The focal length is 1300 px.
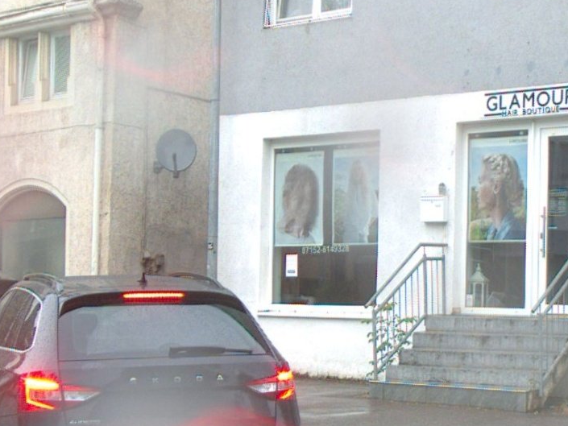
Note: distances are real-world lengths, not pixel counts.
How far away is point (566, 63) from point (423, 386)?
13.7 feet

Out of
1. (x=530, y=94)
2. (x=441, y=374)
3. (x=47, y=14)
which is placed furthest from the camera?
(x=47, y=14)

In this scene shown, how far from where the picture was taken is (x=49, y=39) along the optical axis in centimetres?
2282

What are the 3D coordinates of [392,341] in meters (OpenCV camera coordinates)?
(1.44, 1.62, 17.12)

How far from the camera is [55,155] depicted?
876 inches

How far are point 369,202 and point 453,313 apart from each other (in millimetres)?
2275

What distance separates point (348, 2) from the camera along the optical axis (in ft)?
61.1

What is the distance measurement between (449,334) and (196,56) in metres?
9.17

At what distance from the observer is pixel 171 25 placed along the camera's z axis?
73.7ft

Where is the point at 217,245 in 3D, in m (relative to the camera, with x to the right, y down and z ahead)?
(-0.95, 0.45, 19.01)

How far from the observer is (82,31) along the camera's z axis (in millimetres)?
22047

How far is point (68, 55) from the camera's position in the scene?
83.1ft

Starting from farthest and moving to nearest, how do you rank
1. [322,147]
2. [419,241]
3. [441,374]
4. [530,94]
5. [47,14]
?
1. [47,14]
2. [322,147]
3. [419,241]
4. [530,94]
5. [441,374]

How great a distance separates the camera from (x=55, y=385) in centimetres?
721

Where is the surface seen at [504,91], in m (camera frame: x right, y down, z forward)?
(2.76, -1.46, 16.20)

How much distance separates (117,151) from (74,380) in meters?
14.3

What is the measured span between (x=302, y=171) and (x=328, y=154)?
1.51ft

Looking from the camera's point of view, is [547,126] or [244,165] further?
[244,165]

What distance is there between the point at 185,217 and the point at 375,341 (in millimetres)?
6260

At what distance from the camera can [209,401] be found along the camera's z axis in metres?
7.28

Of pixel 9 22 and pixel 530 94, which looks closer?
pixel 530 94

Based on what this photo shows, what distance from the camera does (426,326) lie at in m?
16.8

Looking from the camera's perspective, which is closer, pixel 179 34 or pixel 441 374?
pixel 441 374
